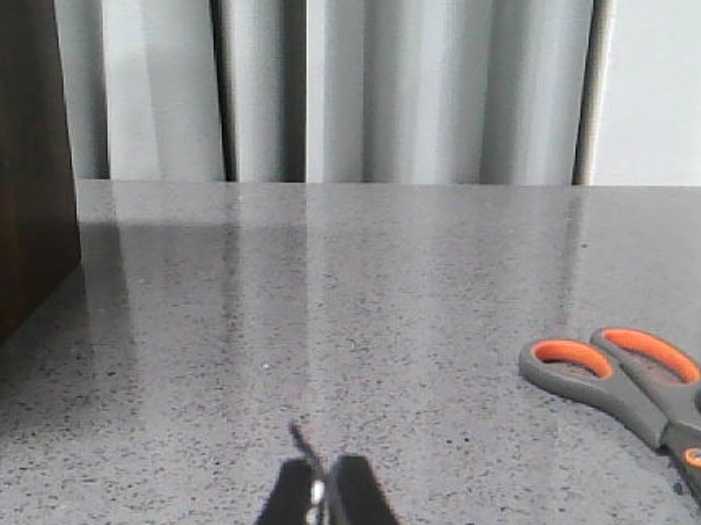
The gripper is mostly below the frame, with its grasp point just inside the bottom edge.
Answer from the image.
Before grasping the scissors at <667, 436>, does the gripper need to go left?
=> no
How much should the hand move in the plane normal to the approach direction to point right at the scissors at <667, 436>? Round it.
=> right by 5 in / down by 4 in
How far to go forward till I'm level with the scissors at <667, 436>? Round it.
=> 7 in
